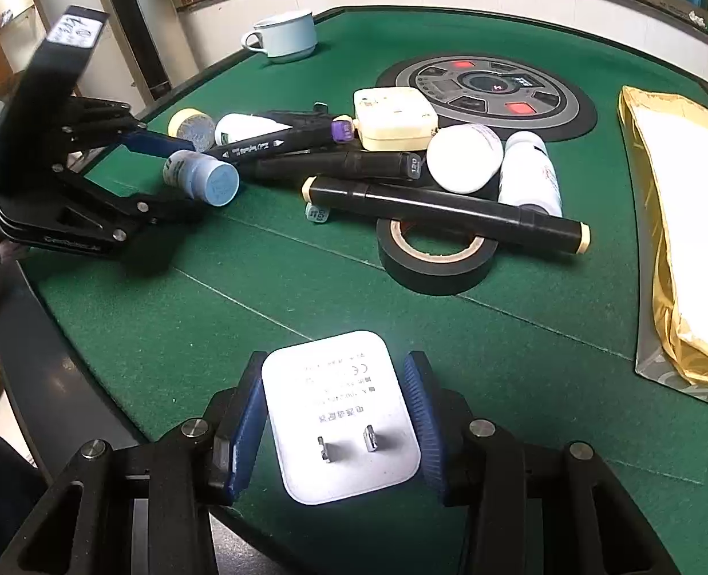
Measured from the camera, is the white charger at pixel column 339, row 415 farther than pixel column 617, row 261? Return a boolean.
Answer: False
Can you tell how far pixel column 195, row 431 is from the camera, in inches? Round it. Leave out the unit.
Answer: 3
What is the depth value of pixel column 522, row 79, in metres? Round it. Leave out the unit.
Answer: 0.27
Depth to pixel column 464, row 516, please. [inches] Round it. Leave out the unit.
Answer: 4
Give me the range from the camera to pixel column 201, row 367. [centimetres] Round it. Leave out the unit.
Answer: 15
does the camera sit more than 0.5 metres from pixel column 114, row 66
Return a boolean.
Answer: True
